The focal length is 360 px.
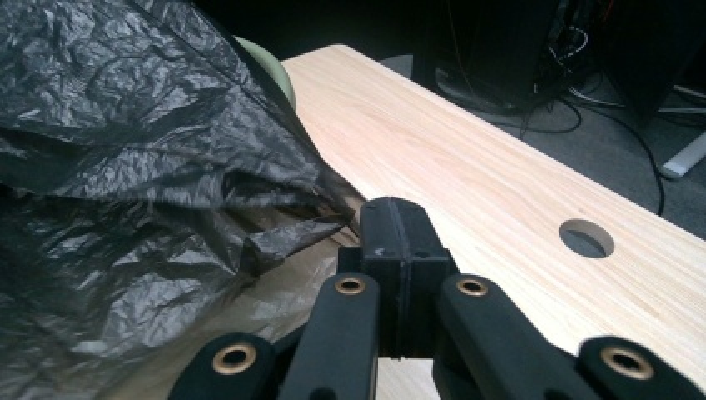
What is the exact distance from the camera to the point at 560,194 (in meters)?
0.400

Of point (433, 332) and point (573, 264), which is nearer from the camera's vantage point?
point (433, 332)

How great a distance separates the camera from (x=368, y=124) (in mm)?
507

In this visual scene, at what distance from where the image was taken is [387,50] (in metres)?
1.561

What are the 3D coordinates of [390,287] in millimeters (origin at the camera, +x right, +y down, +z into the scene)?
(8, 19, 79)

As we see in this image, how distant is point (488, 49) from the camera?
1520 mm

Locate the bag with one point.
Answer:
(125, 167)

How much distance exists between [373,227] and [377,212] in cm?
1.6

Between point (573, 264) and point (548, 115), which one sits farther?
point (548, 115)

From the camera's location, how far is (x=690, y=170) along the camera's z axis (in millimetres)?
1412

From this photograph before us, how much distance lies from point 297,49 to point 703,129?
1.794 meters

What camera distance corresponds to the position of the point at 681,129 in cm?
160.4

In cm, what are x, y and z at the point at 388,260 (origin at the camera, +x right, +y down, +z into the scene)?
(0.8, 1.3, 7.9)

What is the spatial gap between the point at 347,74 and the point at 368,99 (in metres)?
0.091

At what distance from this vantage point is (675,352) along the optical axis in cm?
27.7

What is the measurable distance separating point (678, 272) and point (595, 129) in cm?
158.1

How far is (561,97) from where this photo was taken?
1.808 metres

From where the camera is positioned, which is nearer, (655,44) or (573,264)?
(573,264)
